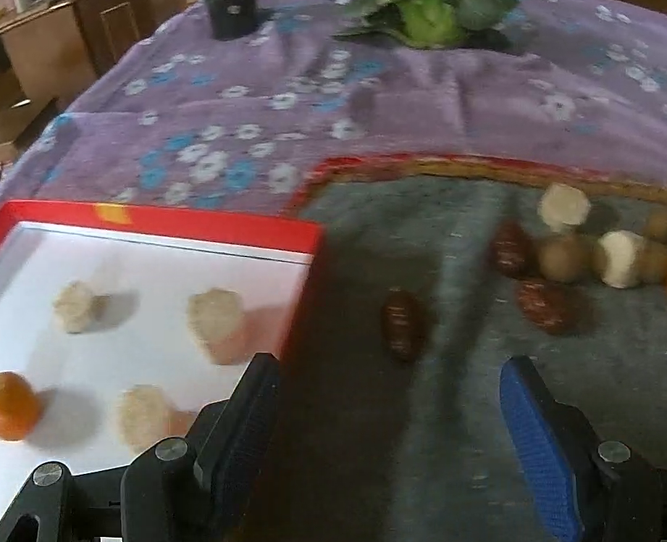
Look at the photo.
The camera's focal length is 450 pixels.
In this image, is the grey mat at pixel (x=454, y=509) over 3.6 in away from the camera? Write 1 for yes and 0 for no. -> 1
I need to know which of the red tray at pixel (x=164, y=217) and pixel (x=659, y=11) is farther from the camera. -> Pixel (x=659, y=11)
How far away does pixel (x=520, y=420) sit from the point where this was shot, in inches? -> 3.7 in
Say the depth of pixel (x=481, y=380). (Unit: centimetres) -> 17.5 cm
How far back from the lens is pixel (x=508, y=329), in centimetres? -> 18.7 cm
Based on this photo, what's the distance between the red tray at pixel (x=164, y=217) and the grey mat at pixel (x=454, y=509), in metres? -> 0.196 m
